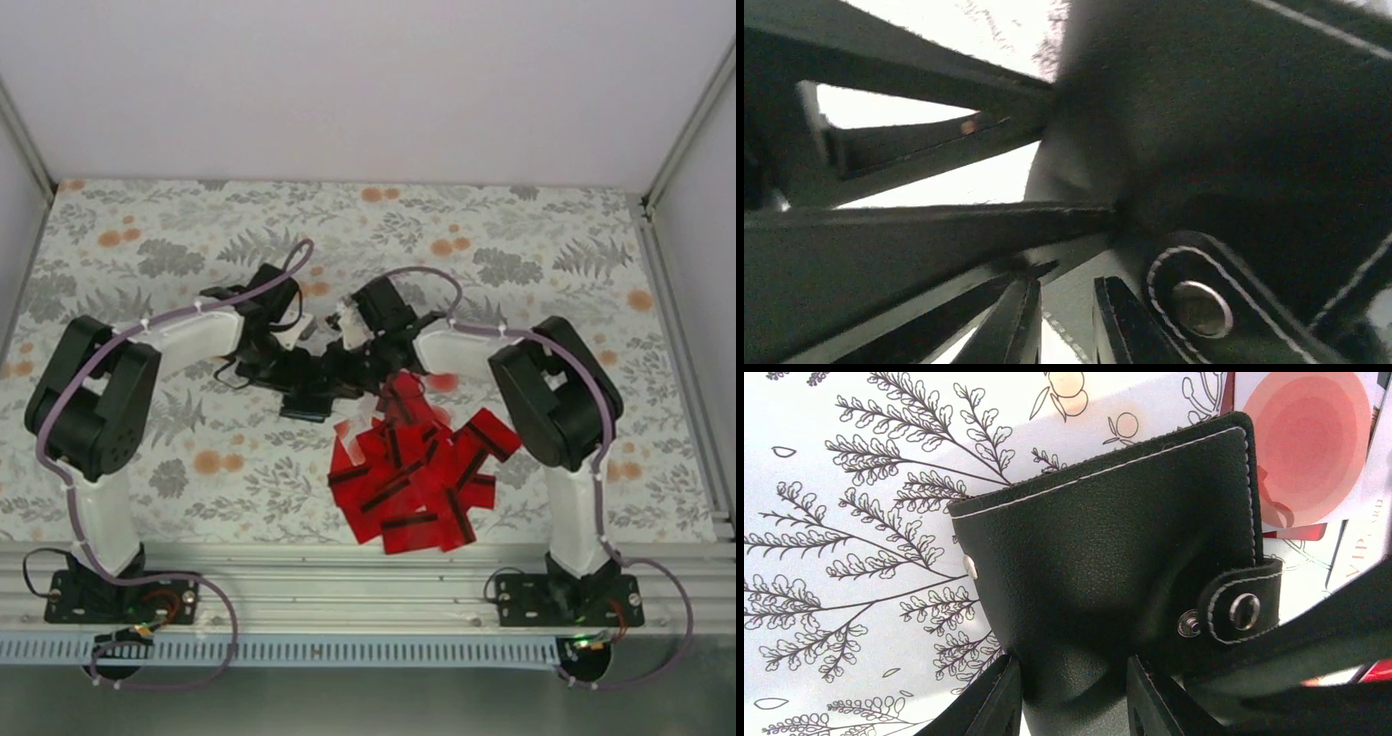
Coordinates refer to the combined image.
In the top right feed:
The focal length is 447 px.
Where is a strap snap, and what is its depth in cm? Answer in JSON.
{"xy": [1201, 306], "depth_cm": 7.2}
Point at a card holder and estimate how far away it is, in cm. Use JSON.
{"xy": [1266, 96], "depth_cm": 6.3}
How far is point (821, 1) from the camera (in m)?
0.086
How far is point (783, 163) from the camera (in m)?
0.104
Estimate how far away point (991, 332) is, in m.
0.067
